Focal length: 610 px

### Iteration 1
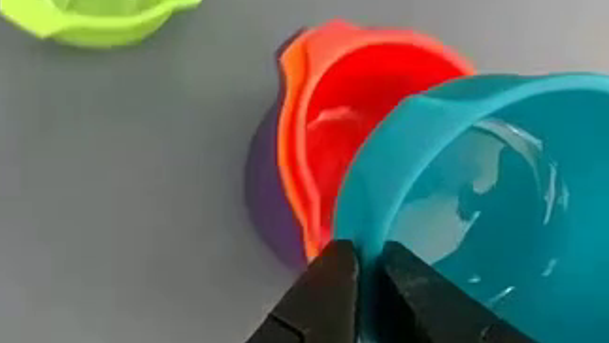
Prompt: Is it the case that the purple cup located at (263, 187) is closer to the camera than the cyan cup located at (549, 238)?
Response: No.


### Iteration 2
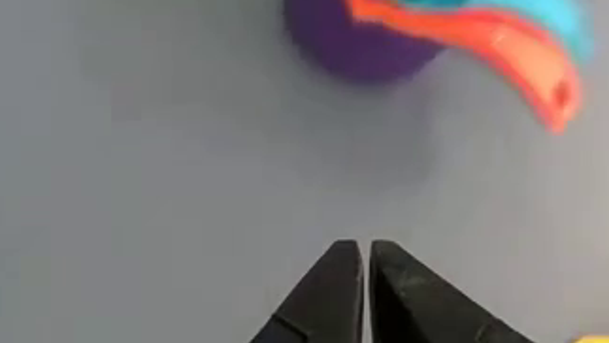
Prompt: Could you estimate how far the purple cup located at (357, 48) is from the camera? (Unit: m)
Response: 0.264

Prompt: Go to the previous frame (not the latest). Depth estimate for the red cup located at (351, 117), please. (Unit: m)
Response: 0.205

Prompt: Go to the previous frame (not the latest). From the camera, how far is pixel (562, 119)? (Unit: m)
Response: 0.126

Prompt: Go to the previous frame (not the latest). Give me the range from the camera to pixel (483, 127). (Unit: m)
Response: 0.132

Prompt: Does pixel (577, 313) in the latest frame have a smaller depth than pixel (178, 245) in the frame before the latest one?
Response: No.

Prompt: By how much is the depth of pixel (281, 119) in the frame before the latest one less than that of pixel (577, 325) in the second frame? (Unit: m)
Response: 0.101

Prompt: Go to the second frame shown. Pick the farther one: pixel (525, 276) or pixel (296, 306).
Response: pixel (525, 276)

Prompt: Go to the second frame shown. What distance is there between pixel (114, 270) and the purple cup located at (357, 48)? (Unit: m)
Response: 0.133

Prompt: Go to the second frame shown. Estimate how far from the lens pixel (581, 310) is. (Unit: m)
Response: 0.283

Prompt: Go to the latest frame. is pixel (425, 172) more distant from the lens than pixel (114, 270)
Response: Yes.

